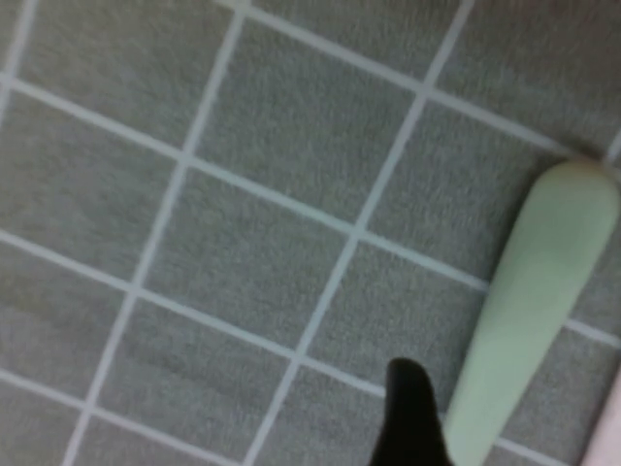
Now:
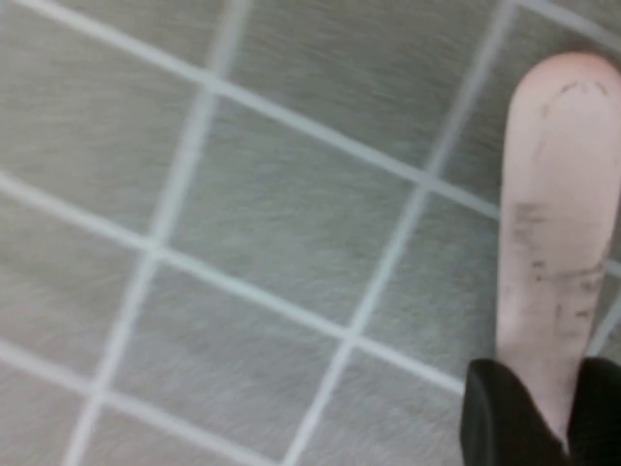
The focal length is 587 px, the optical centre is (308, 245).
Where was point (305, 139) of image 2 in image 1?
[427, 272]
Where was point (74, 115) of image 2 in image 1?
[240, 257]
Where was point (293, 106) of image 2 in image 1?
[419, 248]
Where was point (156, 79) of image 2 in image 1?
[309, 230]
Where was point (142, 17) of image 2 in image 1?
[300, 185]
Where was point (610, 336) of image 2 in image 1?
out of view
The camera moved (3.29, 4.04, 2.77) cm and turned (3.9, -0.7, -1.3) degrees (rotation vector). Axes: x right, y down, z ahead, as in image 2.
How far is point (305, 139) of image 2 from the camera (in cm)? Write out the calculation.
Same point in image 1: (427, 272)
Lens distortion: small
Without the rotation = (427, 272) rotated by (-3.9, 0.7, 1.3) degrees = (434, 315)
Shift in y = 315 - 139 = 176 px
Pixels from centre = 315 - 245 = 70 px
Depth = (focal length · move down - pixels from centre · move ahead) / shift = (587 · 4.04 - 70 · 2.77) / 176 = (2371.48 - 193.9) / 176 = 2177.58 / 176 = 12.4 cm
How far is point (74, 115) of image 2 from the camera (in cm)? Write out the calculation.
Same point in image 1: (240, 257)
Lens distortion: small
Without the rotation = (240, 257) rotated by (-3.9, 0.7, 1.3) degrees = (246, 296)
Shift in y = 296 - 115 = 181 px
Pixels from centre = 296 - 245 = 51 px
Depth = (focal length · move down - pixels from centre · move ahead) / shift = (587 · 4.04 - 51 · 2.77) / 181 = (2371.48 - 141.27) / 181 = 2230.21 / 181 = 12.3 cm
